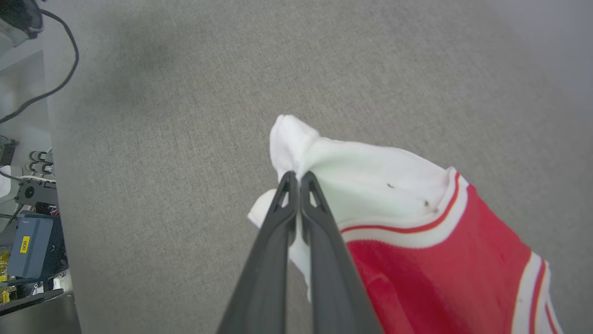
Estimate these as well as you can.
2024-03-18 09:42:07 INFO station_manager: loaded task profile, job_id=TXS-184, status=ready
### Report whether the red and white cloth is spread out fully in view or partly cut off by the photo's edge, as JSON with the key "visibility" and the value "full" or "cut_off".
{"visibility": "cut_off"}

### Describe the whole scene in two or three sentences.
A red and white piece of cloth lies on a plain grey surface, with the dark, blurry jaws of a gripper reaching over it from the bottom of the photo. At the left edge, beyond the surface, there is some equipment with cables and a blue-grey box with a yellow label.

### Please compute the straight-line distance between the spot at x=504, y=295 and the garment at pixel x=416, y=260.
roughly 0.066m

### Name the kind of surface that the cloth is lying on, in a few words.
A plain grey, flat surface

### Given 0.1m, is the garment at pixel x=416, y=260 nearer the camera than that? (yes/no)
no

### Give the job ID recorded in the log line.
TXS-184

